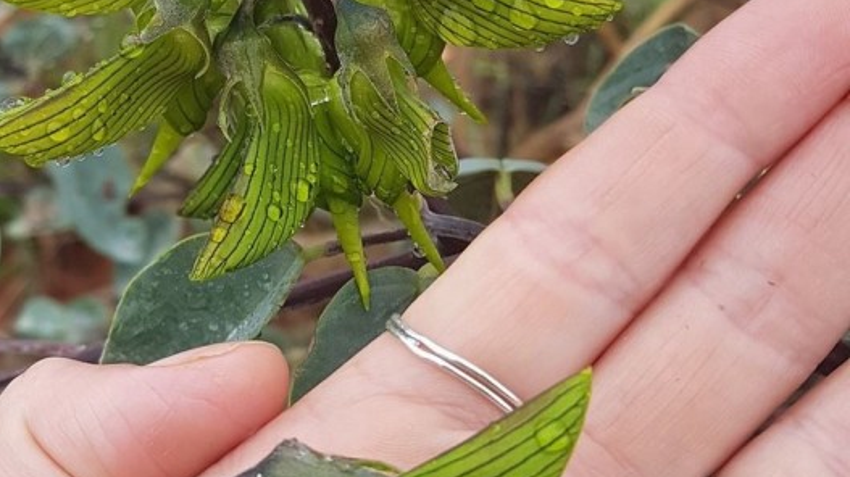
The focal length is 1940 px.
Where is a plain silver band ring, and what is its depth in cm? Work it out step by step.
Pixel: (455, 365)
Endpoints: (387, 321), (518, 406)
Apparent size = sqrt((518 - 387)^2 + (406 - 321)^2) = 156 px
Physical size ≈ 2.1 cm
Distance from the camera = focal length * physical size / apparent size = 1940 * 2.1 / 156 = 26.1 cm
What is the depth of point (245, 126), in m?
0.215
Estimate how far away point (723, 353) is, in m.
0.264
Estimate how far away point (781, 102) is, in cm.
26.2
